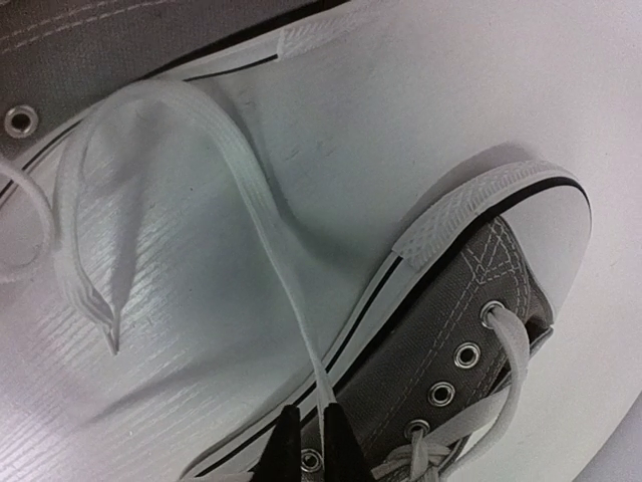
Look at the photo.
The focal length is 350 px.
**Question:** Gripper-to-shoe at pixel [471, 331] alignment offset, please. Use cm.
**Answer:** Translate 5.1 cm to the right and 1.4 cm up.

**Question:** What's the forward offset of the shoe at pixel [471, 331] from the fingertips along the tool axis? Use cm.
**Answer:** 1.9 cm in the pointing direction.

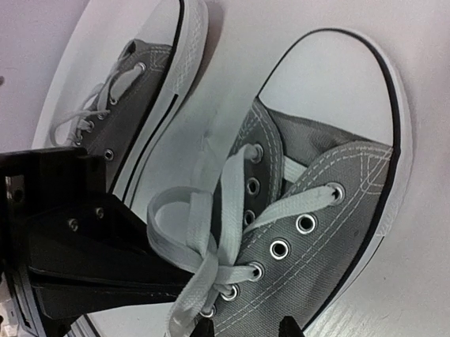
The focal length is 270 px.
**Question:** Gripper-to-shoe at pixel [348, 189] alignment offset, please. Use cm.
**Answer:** Translate 3.8 cm to the right and 4.1 cm up.

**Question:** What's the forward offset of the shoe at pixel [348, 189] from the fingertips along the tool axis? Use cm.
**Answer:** 3.2 cm in the pointing direction.

